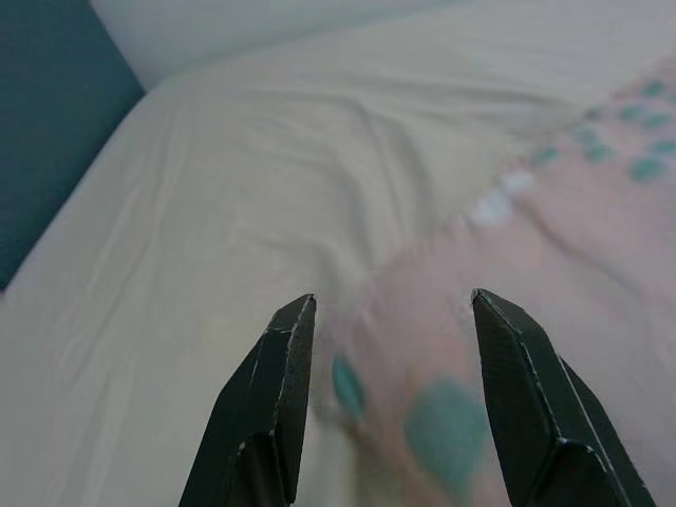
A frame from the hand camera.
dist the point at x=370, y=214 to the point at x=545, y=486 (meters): 0.306
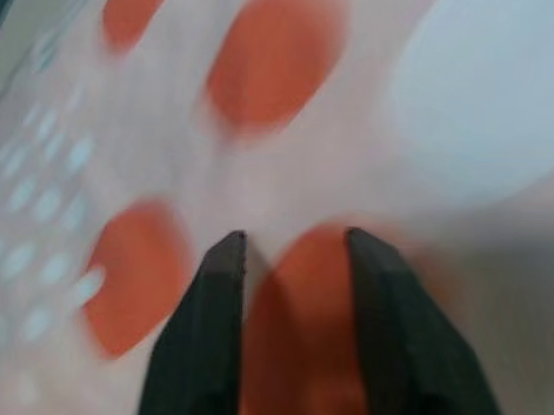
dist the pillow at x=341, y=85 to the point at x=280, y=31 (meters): 0.028
